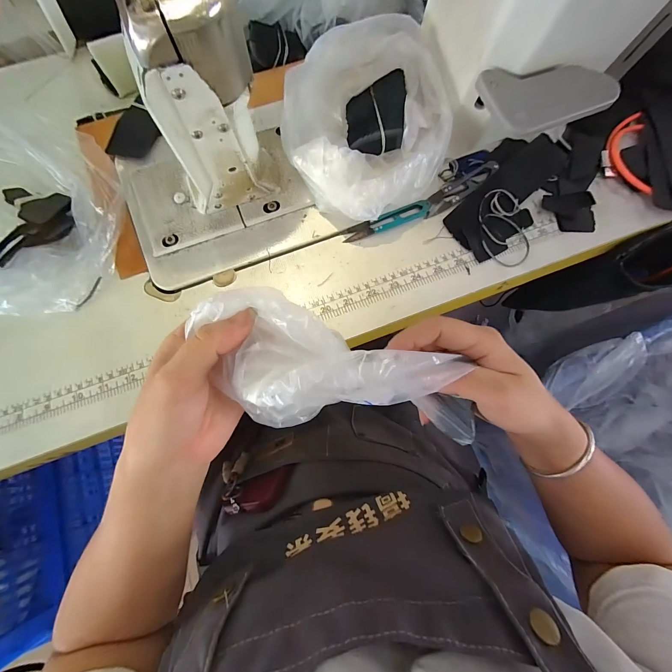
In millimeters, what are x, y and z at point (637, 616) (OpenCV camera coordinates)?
(192, 178, 195)

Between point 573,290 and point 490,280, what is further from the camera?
point 573,290

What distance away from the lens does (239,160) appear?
27.4 cm

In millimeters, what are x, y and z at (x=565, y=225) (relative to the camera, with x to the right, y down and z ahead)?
(251, -121, 335)

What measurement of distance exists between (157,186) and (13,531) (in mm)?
701

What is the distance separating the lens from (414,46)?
12.20 inches

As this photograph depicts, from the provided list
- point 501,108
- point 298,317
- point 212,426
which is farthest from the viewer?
point 501,108

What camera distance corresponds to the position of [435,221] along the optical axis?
0.34m

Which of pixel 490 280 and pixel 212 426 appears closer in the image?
pixel 212 426

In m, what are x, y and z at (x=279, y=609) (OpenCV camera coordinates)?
(-0.035, 0.170, 0.191)

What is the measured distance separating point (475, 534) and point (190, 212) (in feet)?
1.28

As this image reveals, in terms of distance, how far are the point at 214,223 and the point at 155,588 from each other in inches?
12.66

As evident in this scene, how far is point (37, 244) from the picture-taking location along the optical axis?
1.035ft

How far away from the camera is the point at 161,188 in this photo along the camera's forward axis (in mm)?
330

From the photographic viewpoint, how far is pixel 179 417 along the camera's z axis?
165 mm

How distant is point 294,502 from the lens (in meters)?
0.32

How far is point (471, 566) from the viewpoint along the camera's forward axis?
0.20 metres

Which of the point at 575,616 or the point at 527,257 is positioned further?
the point at 527,257

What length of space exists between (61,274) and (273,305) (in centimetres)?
28.8

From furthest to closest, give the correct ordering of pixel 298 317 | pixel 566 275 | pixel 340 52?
pixel 566 275, pixel 340 52, pixel 298 317

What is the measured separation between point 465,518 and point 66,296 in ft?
1.39

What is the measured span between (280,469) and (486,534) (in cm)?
21.2

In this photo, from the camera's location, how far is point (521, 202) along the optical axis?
13.57 inches
